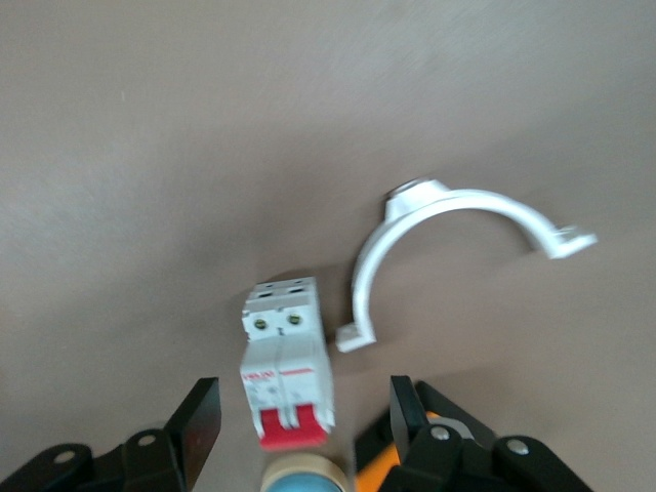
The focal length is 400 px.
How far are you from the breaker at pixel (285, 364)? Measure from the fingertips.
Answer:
Around 2.6 centimeters
